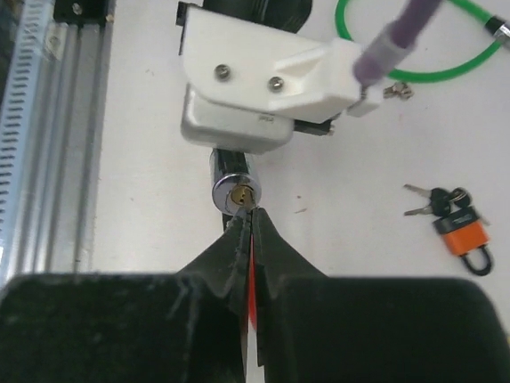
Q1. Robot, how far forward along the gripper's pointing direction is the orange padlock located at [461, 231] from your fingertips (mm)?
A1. 109 millimetres

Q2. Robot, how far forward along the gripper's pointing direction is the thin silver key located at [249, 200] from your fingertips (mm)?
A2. 18 millimetres

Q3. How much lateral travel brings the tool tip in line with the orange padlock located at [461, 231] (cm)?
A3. Right: 22.4 centimetres

